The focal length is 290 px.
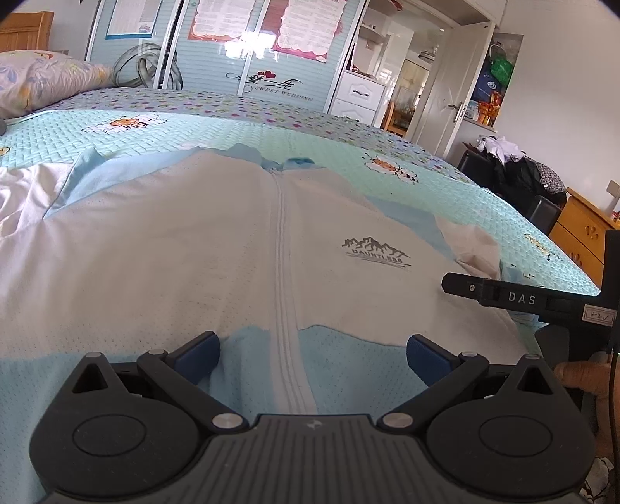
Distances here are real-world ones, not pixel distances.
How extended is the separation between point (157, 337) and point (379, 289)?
153 millimetres

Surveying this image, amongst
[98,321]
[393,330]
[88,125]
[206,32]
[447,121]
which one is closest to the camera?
[98,321]

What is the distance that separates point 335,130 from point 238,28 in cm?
175.3

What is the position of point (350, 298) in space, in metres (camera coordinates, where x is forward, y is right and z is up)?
(0.196, 0.026, -0.019)

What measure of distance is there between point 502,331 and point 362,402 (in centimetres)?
15.4

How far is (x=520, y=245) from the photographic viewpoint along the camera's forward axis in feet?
1.558

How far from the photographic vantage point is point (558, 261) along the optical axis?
19.79 inches

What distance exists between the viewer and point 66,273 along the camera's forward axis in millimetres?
137

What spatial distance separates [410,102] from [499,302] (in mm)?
3669

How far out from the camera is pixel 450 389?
0.072 meters

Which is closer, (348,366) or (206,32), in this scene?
(348,366)

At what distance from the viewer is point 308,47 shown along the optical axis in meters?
1.855

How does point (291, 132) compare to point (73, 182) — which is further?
point (291, 132)

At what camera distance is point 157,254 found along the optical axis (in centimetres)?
17.7

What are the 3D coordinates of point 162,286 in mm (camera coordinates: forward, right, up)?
(160, -91, -10)

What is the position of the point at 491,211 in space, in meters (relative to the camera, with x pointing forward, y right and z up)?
(0.613, 0.443, 0.145)

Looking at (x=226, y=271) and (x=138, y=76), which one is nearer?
(x=226, y=271)

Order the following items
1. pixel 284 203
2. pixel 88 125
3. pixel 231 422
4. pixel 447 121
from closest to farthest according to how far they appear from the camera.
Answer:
pixel 231 422
pixel 284 203
pixel 88 125
pixel 447 121

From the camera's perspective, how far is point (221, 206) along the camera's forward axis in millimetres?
237

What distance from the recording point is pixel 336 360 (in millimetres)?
151

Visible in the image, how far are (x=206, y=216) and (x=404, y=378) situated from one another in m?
0.187

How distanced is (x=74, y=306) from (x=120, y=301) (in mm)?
30

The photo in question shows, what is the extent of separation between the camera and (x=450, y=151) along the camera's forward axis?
2.378 metres
